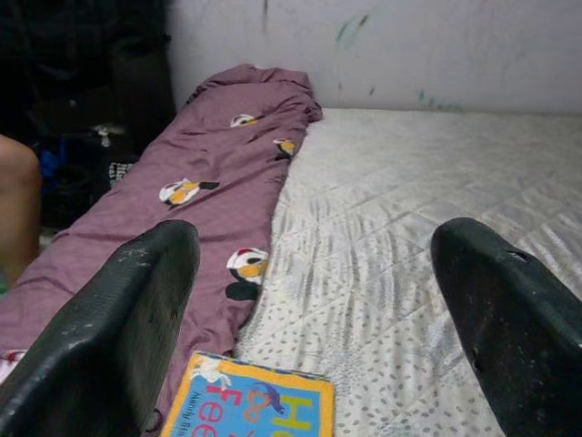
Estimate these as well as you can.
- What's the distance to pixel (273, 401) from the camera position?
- about 0.433 m
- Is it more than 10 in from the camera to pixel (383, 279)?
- yes
